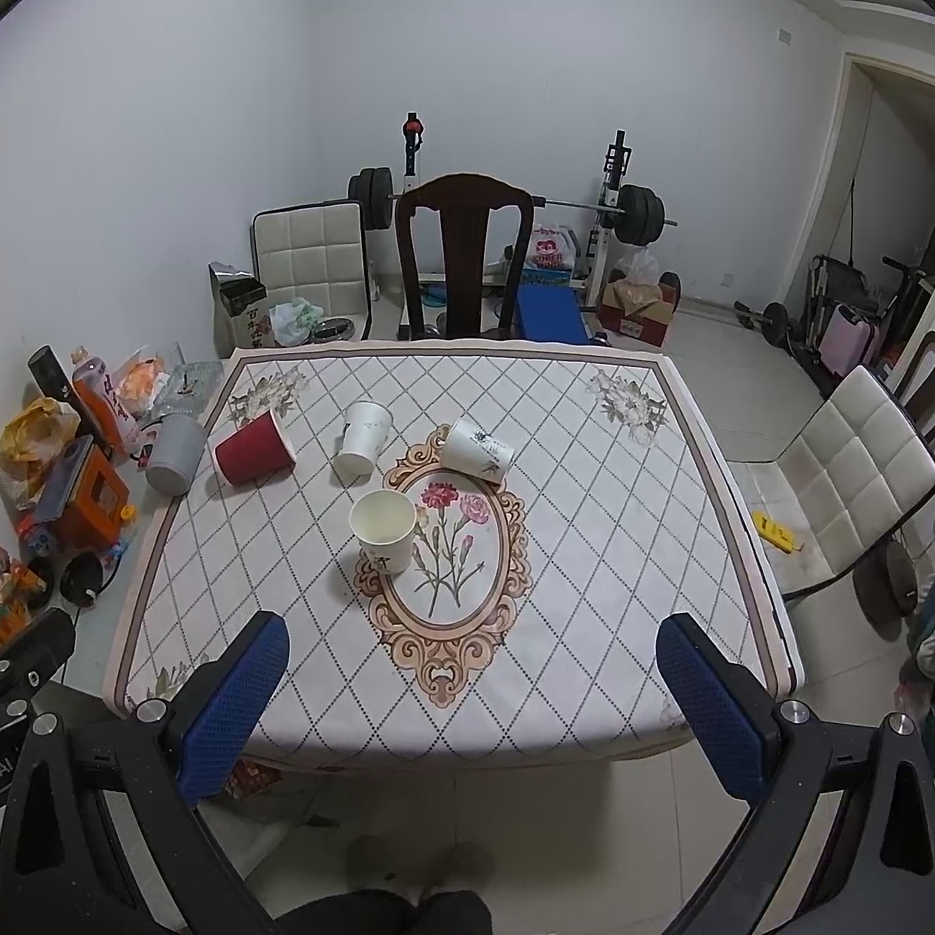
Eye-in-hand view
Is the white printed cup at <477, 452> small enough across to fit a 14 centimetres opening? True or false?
True.
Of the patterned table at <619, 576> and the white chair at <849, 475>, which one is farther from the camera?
white chair
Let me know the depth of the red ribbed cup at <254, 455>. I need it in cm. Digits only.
57.1
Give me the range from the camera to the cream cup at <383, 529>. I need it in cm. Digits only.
48.1
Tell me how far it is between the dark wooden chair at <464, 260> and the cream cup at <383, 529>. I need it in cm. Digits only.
110.4
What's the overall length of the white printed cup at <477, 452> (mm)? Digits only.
93
